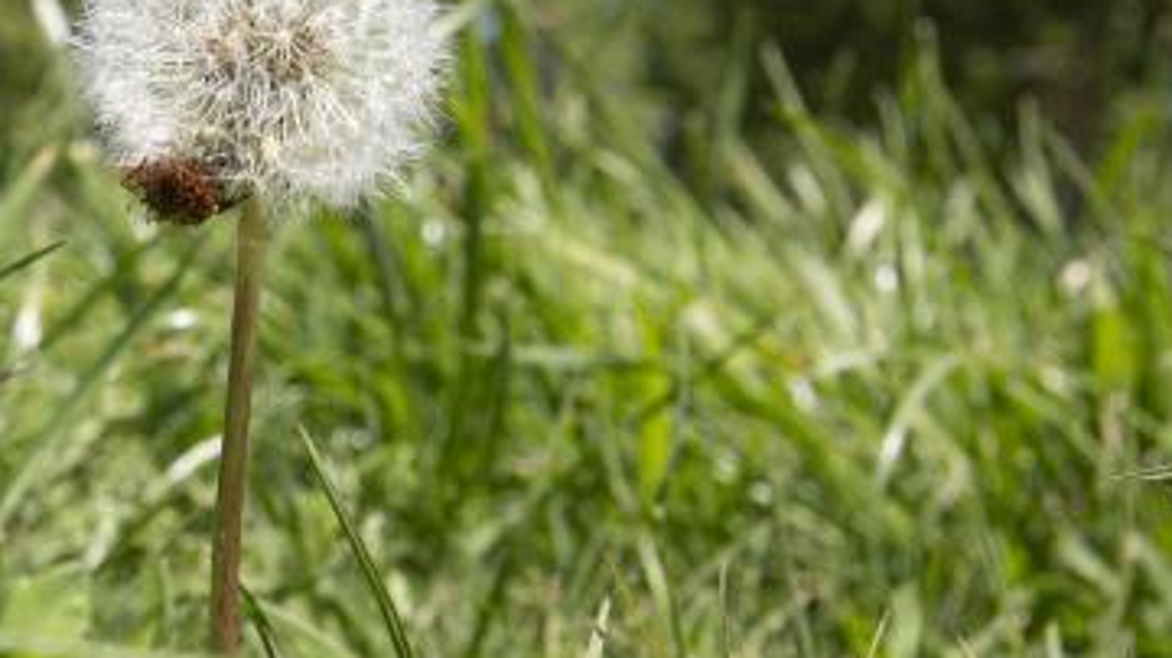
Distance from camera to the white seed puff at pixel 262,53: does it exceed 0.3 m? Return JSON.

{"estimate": false}

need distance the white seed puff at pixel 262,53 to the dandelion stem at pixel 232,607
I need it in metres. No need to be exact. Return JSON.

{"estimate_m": 0.06}

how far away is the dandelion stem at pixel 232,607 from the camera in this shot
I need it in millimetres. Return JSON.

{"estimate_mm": 222}

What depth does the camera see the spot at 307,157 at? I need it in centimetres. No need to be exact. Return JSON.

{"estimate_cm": 25}

